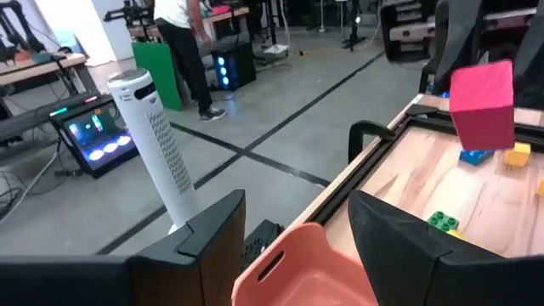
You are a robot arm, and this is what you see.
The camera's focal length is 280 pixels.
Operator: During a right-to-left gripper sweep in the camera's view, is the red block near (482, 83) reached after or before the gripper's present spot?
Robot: before
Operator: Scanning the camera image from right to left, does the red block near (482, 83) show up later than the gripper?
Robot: no
